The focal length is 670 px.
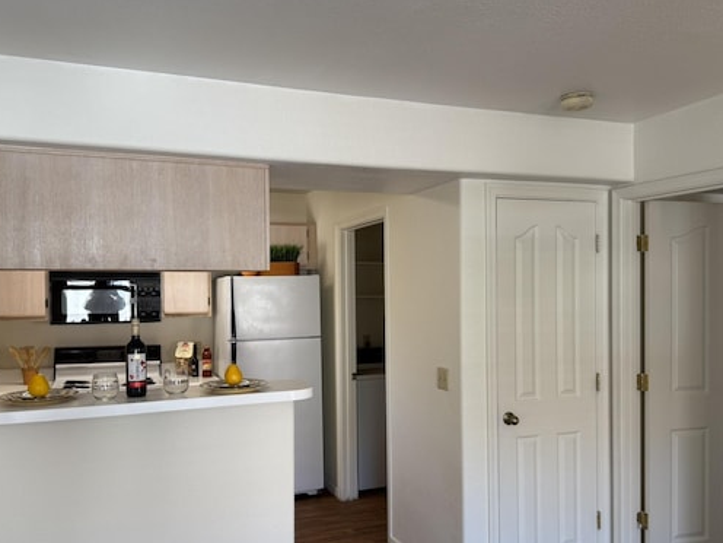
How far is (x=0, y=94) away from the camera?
2.28 metres

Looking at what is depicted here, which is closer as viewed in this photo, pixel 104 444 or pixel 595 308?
pixel 104 444

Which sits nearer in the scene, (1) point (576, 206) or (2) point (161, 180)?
(2) point (161, 180)

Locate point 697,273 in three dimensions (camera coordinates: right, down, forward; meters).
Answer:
(1.73, 0.01, 3.45)

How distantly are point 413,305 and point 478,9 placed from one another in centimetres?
196

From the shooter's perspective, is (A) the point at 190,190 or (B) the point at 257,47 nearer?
(B) the point at 257,47

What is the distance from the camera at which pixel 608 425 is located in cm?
346

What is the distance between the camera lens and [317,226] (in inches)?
209

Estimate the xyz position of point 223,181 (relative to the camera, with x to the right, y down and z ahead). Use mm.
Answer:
(-553, -359, 2678)

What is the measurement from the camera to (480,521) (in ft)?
10.5

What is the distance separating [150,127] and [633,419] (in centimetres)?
270

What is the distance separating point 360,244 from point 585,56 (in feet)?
11.3

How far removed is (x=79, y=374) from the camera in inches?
188

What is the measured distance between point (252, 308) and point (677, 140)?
2891 mm

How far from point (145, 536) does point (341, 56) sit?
1.91 metres

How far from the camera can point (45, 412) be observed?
2.16 meters

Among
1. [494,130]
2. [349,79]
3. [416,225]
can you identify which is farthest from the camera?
[416,225]

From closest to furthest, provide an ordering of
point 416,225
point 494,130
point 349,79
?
1. point 349,79
2. point 494,130
3. point 416,225

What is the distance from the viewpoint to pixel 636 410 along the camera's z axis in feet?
11.2

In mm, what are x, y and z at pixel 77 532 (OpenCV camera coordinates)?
(-1043, 957, 2395)

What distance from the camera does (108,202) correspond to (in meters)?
2.50

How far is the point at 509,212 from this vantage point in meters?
3.29

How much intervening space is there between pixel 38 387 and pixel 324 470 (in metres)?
3.10
